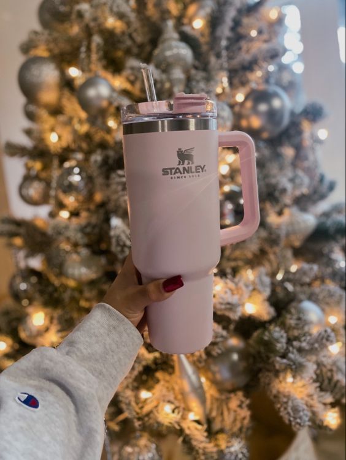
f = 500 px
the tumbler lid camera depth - 496 mm
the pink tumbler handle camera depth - 571 mm
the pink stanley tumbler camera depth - 504 mm
